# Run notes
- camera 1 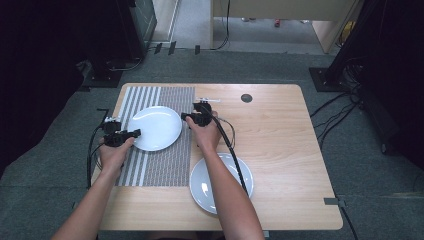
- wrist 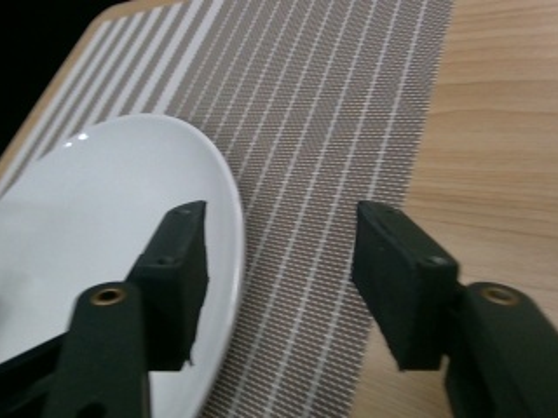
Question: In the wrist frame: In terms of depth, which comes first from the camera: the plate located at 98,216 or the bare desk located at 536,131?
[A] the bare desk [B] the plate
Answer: [A] the bare desk

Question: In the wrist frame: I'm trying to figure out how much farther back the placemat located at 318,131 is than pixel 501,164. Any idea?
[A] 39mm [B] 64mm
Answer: [A] 39mm

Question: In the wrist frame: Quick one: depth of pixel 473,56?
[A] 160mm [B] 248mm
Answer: [A] 160mm

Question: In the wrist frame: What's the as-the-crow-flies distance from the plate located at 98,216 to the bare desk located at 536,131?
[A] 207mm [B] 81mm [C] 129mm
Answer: [A] 207mm

